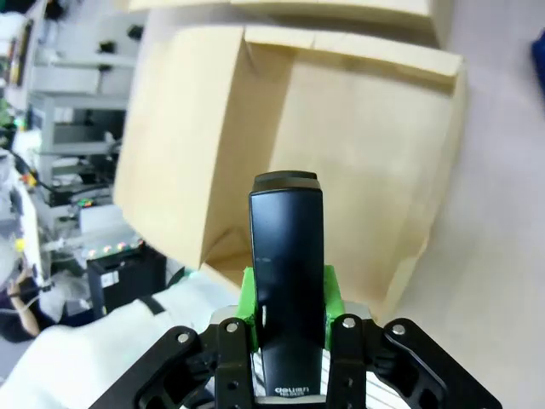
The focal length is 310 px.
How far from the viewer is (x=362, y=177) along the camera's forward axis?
11.25 inches

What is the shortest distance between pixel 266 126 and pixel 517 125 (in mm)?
243

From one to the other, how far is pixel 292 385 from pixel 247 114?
0.239 m

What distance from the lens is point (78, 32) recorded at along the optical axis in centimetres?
249.6

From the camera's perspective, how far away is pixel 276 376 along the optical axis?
122 millimetres

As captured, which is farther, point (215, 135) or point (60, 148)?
point (60, 148)

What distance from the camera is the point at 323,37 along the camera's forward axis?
0.655 ft

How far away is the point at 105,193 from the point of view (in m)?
1.846

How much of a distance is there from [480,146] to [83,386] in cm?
50.7

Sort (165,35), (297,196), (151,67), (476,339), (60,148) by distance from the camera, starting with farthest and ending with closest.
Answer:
(60,148) → (165,35) → (151,67) → (476,339) → (297,196)

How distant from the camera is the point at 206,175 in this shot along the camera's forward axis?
0.938ft

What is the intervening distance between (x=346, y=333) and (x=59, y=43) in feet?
14.630

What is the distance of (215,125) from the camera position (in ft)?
0.893

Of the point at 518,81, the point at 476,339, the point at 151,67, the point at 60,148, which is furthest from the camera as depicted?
the point at 60,148

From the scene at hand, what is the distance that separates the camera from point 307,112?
0.308 meters

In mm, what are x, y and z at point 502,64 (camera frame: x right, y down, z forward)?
(197, -125, 192)

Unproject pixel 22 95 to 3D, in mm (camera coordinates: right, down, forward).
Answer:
(-1329, -615, 1178)

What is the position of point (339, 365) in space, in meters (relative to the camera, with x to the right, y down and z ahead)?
(0.020, 0.047, 0.085)

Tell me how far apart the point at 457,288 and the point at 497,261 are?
4.6cm

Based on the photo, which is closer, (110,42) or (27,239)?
(27,239)

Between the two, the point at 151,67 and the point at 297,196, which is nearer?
the point at 297,196

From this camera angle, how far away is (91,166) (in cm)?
201.4

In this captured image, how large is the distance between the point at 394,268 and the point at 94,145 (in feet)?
6.135
